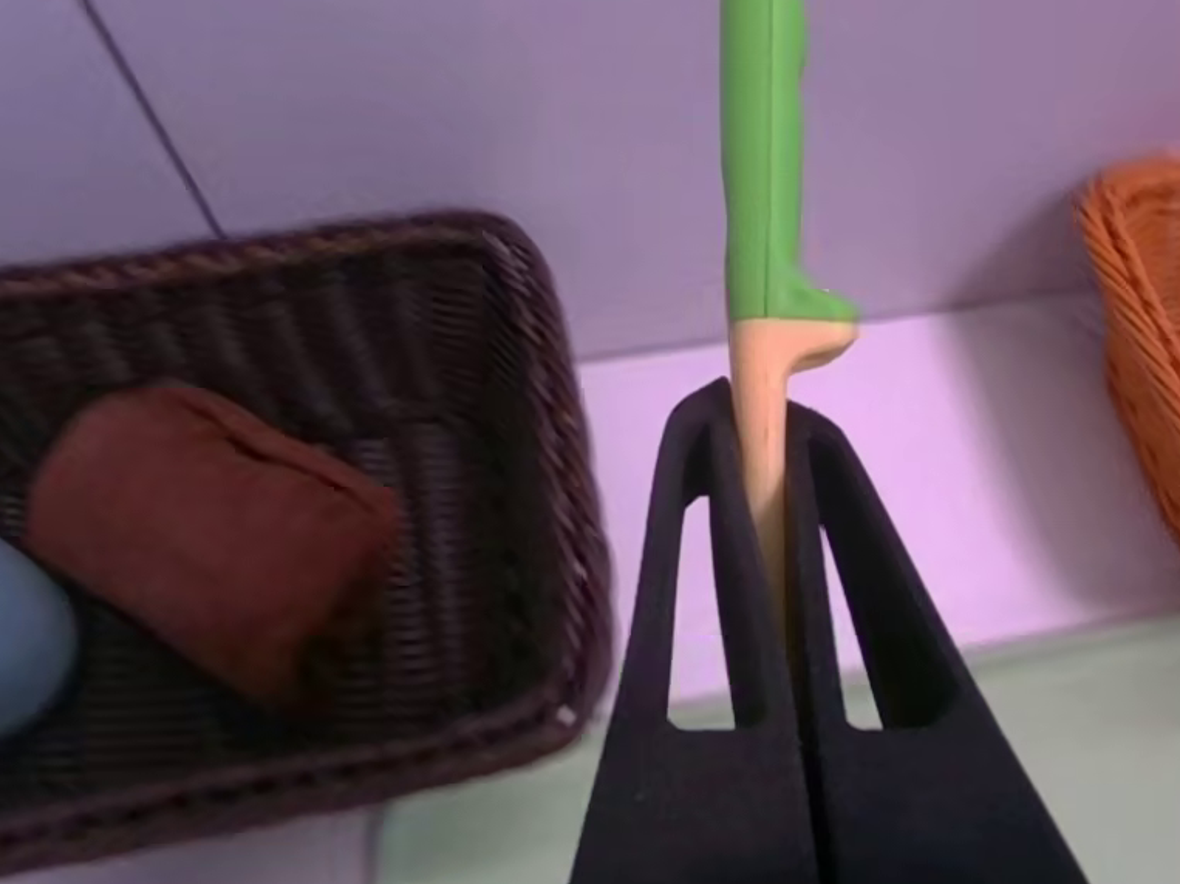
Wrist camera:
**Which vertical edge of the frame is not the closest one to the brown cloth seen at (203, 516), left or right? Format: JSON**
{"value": "right"}

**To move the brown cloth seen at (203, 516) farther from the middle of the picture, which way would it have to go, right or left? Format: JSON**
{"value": "left"}

